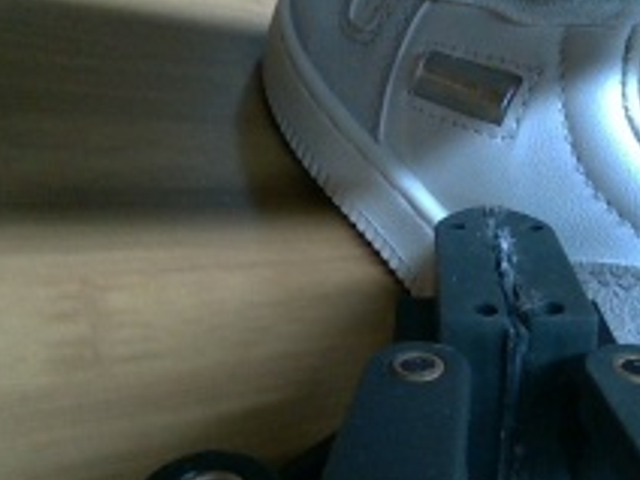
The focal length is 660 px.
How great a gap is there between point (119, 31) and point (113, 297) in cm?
7.6

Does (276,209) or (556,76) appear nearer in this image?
(556,76)

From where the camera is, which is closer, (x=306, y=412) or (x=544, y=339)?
(x=544, y=339)

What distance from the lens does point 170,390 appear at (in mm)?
108

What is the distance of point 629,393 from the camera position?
63 millimetres

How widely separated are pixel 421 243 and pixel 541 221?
0.086 feet

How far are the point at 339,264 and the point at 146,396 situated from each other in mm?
43

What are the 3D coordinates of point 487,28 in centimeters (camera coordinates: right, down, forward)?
(3.1, -3.9, 11.8)

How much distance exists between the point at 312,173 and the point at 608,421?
9.8 cm

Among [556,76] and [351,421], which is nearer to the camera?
[351,421]

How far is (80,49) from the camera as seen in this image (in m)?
0.155

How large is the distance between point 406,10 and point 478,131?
3.5 centimetres

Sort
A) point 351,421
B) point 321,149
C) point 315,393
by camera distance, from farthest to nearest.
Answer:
point 321,149, point 315,393, point 351,421

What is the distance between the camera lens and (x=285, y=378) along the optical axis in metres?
0.115

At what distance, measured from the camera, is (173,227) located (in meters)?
0.130

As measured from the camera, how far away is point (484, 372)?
0.078 meters

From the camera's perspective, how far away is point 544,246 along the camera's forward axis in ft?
0.300

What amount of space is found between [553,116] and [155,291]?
0.074m

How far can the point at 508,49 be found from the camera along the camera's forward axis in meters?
0.112

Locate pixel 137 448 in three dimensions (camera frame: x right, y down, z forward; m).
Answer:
(-0.025, 0.030, 0.100)

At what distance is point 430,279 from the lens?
11.9 centimetres

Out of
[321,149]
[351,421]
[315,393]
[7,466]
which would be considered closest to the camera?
[351,421]

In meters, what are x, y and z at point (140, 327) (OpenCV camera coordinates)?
(-0.028, 0.014, 0.113)
